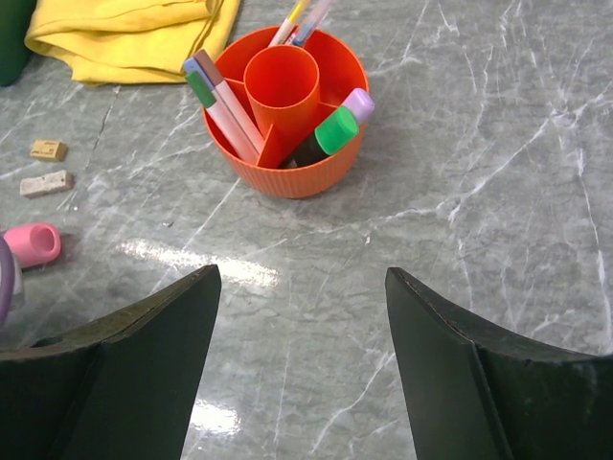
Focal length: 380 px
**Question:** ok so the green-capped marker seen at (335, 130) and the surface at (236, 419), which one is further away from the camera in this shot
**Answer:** The surface at (236, 419).

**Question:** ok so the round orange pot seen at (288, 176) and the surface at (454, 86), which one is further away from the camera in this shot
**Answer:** The surface at (454, 86).

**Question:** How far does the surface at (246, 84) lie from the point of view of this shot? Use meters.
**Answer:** 0.307 m.

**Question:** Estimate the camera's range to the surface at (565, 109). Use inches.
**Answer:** 16.0 in.

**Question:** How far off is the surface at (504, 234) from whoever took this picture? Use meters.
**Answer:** 0.373 m.

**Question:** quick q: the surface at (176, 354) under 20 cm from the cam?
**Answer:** Yes.

